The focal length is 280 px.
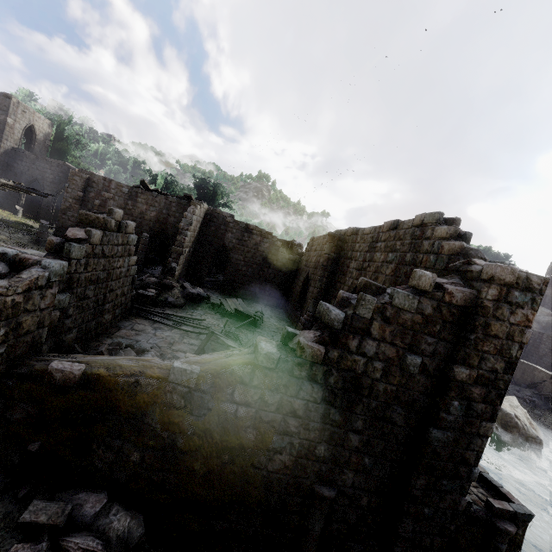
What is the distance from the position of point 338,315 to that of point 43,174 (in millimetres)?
35383

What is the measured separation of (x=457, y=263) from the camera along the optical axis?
21.6 ft

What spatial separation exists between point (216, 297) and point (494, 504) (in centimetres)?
1894

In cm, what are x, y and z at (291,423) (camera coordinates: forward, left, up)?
(579, -32, -310)

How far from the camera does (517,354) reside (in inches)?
230

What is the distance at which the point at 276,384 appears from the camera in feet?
18.6

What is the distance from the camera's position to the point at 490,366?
228 inches

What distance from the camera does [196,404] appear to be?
18.0 ft

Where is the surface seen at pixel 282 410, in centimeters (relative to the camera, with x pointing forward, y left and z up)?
(573, -13, -278)

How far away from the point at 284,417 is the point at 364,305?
285 centimetres

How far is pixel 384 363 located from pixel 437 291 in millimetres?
1893

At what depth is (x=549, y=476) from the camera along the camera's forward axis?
20438mm

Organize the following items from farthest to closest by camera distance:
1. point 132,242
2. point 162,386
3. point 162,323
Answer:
point 162,323, point 132,242, point 162,386

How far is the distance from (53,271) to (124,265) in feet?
15.8

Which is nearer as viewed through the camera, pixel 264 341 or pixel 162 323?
pixel 264 341

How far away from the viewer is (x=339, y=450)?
5980 mm

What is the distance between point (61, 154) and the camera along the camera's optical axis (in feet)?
108

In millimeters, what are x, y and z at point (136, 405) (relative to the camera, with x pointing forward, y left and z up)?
(5289, 2669, -2488)

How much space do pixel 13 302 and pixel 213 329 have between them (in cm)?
959

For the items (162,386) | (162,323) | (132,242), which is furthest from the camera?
(162,323)

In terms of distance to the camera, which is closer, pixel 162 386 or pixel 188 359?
pixel 162 386

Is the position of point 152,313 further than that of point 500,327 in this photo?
Yes

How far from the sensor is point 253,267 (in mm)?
25016
